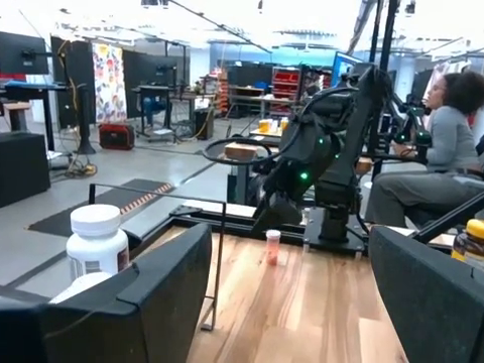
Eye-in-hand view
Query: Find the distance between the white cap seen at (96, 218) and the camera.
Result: ~359 millimetres.
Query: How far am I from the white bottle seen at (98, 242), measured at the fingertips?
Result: ~318 millimetres.
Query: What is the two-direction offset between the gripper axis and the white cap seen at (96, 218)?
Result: 200 millimetres to the left, 103 millimetres down.
